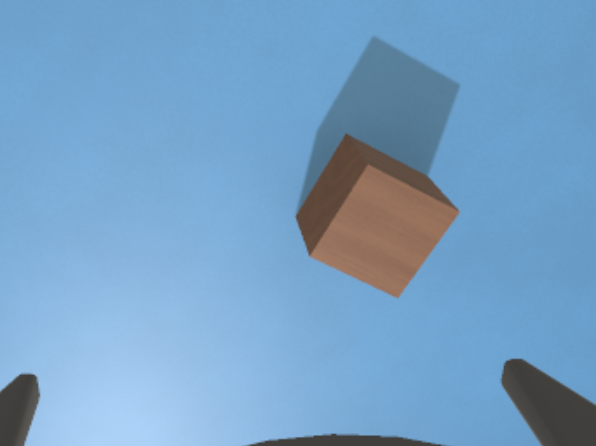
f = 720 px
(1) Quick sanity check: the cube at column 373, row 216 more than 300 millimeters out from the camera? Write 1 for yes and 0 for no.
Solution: 0
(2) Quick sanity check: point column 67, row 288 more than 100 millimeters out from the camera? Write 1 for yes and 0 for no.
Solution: 1
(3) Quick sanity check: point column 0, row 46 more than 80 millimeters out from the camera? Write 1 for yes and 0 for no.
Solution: 1
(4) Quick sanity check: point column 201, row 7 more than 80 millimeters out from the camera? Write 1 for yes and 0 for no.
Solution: 1
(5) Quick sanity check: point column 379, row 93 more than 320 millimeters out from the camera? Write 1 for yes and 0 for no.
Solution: 0
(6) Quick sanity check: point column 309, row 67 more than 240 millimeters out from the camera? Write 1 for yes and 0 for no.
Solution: 0
